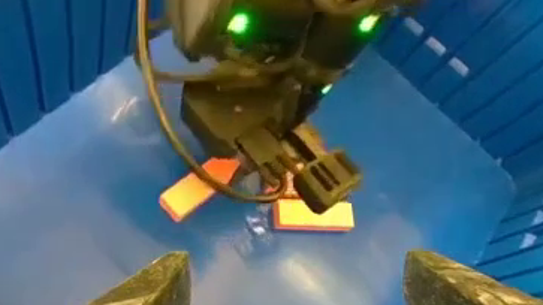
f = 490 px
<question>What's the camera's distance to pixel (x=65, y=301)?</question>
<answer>295 mm</answer>
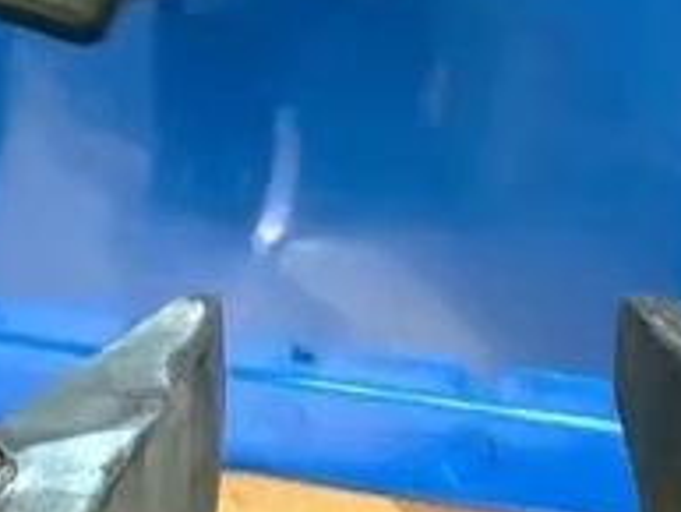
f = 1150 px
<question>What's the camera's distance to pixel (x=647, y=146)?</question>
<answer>409 mm</answer>
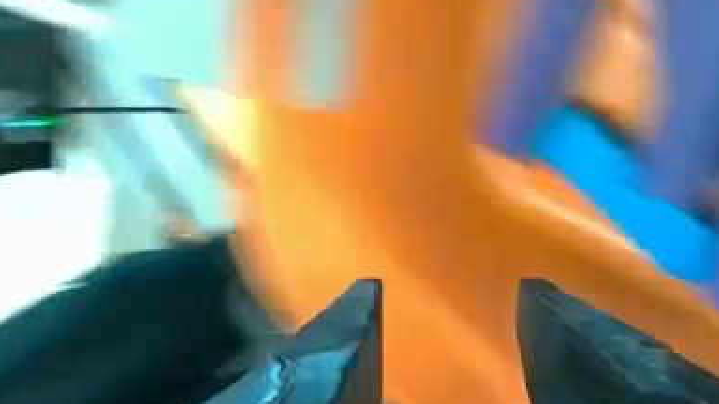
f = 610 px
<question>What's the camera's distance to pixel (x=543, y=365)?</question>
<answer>87 mm</answer>
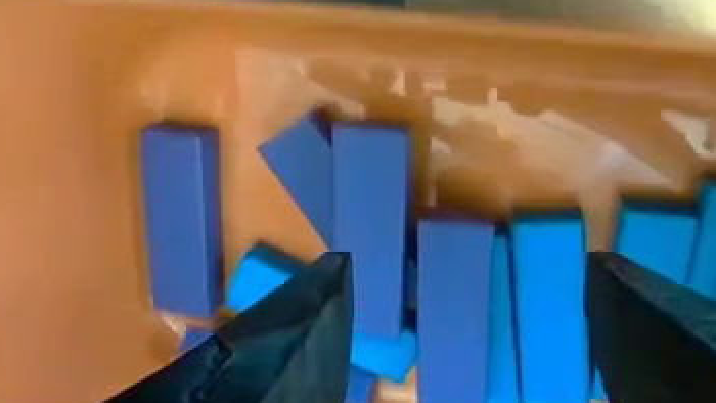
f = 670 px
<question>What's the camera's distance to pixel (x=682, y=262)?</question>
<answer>214 mm</answer>
